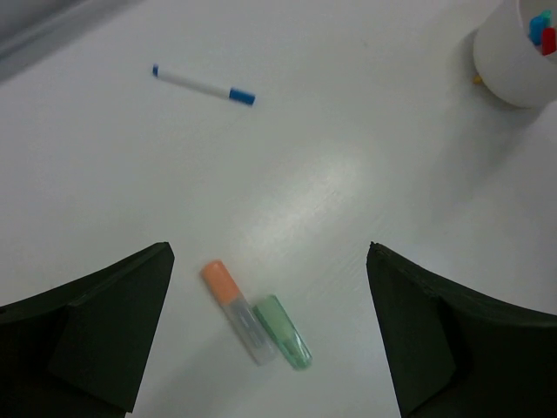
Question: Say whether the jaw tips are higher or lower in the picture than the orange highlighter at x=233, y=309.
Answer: Higher

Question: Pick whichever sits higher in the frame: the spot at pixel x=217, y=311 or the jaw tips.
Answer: The jaw tips

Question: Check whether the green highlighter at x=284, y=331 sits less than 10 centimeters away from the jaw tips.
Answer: Nope

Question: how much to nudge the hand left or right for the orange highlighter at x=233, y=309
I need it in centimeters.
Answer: Left: 4.2 centimeters

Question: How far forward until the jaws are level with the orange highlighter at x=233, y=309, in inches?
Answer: 2.6 inches

